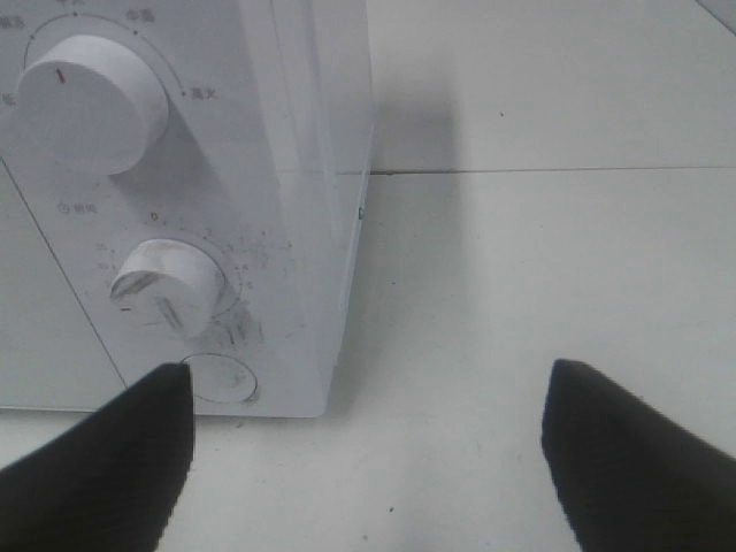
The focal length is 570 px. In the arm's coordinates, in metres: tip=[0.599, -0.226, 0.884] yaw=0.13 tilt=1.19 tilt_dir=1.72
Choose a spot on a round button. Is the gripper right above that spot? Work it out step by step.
Round button: at (223, 380)
Spot straight below the gripper: below the picture
Error right in the picture ≈ -0.070 m
Error up in the picture ≈ 0.091 m
Picture right, in the arm's axes = (cos(yaw), sin(yaw)) = (cos(0.13), sin(0.13)) = (0.992, 0.130)
Picture up, in the arm's axes = (-sin(yaw), cos(yaw)) = (-0.130, 0.992)
Move = error right × picture right + error up × picture up = -0.070 × (0.992, 0.130) + 0.091 × (-0.130, 0.992) = (-0.081, 0.081) m
Goal = tip + move = (0.599, -0.226) + (-0.081, 0.081) = (0.518, -0.145) m
Length of the move = √((-0.081)² + 0.081²) = 0.115 m
Lined up (within 0.02 m)? 0.115 ≥ 0.02, so no
